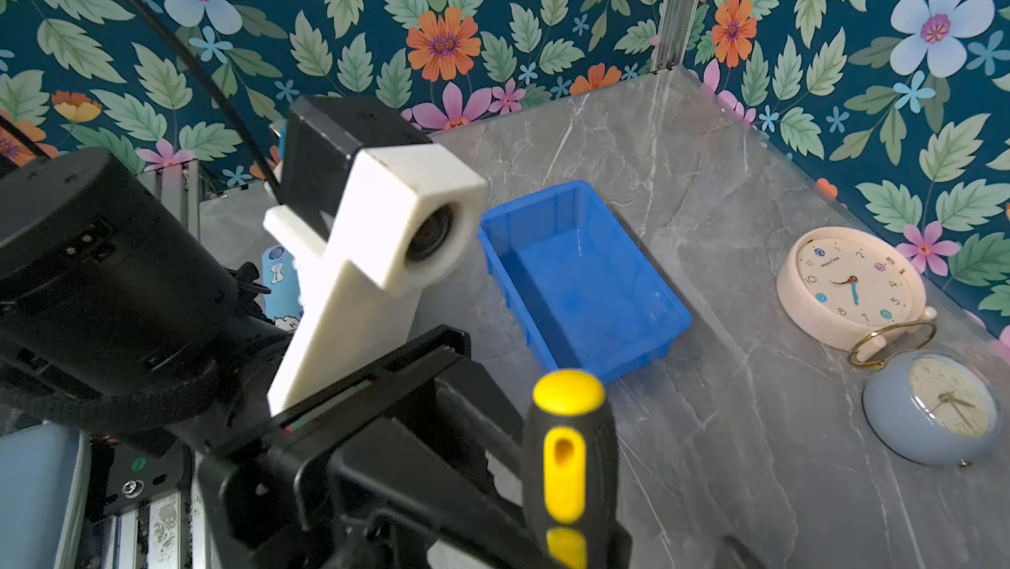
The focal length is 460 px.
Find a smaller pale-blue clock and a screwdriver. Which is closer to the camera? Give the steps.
Smaller pale-blue clock: pixel (930, 405), depth ≈ 35.9 cm
Screwdriver: pixel (568, 436), depth ≈ 10.6 cm
Depths: 10.6 < 35.9
Closer to the camera: screwdriver
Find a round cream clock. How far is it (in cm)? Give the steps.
Location: (848, 284)
Edge pixels: (783, 307), (909, 261)
Apparent size = √((909 - 783)² + (307 - 261)²) = 134 px
Physical size ≈ 13.2 cm
Distance = focal length · physical size / apparent size = 460 · 13.2 / 134 = 45.3 cm
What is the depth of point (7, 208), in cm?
13.8
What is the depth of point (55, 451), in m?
0.340
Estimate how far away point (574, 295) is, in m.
0.474
